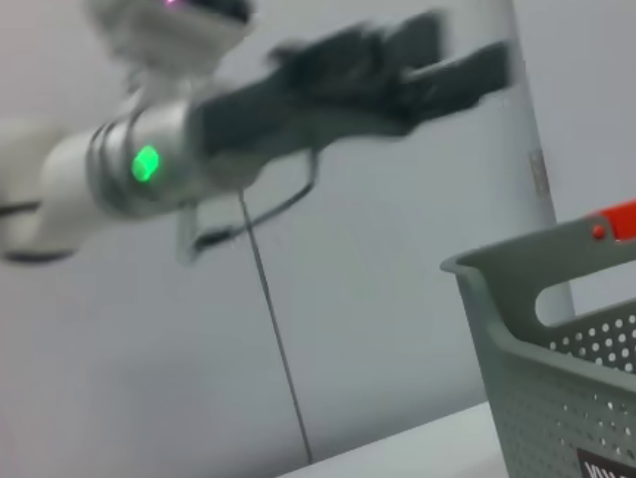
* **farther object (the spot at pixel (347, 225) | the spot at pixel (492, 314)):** spot at pixel (347, 225)
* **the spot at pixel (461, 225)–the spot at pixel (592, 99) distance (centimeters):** 17.9
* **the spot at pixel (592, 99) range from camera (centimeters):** 77.8
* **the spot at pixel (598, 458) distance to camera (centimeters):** 41.2
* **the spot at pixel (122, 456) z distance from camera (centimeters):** 80.6
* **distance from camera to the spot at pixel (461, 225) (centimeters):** 88.4
